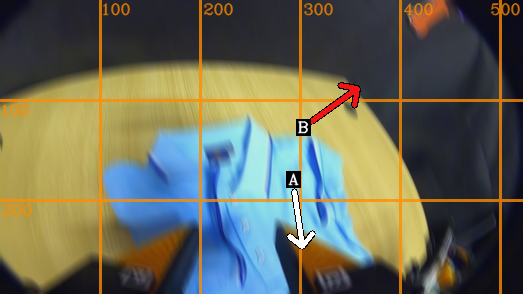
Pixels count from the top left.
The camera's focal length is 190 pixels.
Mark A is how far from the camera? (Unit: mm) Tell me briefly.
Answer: About 108 millimetres.
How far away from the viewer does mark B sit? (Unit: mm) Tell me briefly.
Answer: Depth: 634 millimetres.
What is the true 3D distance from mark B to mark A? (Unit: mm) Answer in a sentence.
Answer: My estimate is 717 millimetres.
